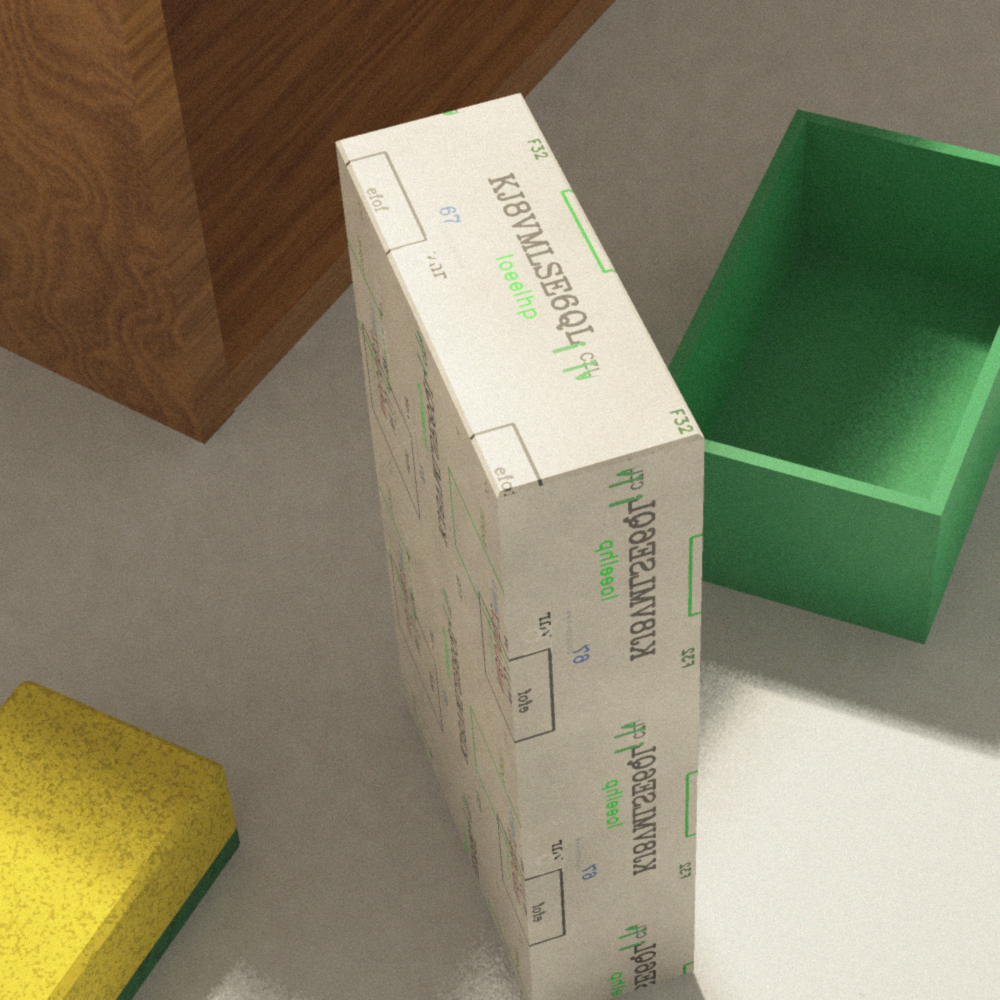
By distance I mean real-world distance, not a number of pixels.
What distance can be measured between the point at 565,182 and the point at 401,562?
0.12 m

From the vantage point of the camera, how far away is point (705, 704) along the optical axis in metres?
0.63

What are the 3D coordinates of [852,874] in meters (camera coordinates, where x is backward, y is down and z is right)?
(-0.600, 0.085, 0.080)

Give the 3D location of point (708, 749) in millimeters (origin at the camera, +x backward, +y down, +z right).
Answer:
(-624, 59, 49)

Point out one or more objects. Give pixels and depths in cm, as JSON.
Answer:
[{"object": "tray", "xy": [850, 375], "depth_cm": 69.5}]

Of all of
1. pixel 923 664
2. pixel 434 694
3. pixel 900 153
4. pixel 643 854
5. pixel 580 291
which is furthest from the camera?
pixel 900 153

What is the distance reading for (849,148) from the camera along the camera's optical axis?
0.69m

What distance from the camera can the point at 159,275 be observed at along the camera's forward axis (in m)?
0.65

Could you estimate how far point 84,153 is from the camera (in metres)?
0.63

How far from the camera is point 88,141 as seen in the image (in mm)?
627

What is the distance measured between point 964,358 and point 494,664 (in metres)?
0.25

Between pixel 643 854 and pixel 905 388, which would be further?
pixel 905 388

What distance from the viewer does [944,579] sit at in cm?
64.3

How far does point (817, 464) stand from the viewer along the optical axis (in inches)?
26.60

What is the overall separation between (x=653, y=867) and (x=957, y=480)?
12.9 centimetres

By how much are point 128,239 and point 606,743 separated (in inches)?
8.23

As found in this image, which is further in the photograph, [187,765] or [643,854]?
[187,765]

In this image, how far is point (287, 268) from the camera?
71.6 cm
